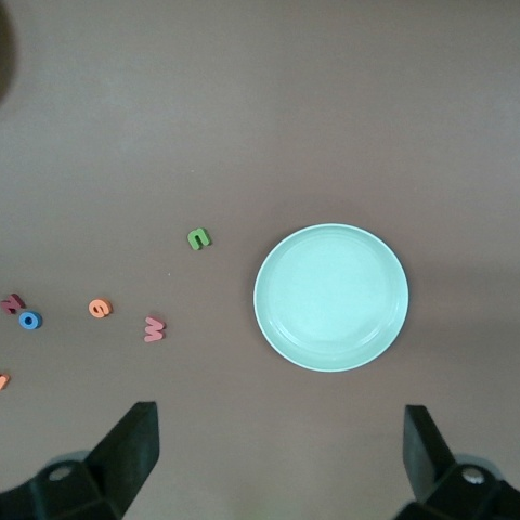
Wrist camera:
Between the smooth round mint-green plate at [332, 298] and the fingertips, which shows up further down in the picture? the fingertips
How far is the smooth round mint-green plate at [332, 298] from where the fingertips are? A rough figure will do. ~40 centimetres
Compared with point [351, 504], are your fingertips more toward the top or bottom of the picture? top
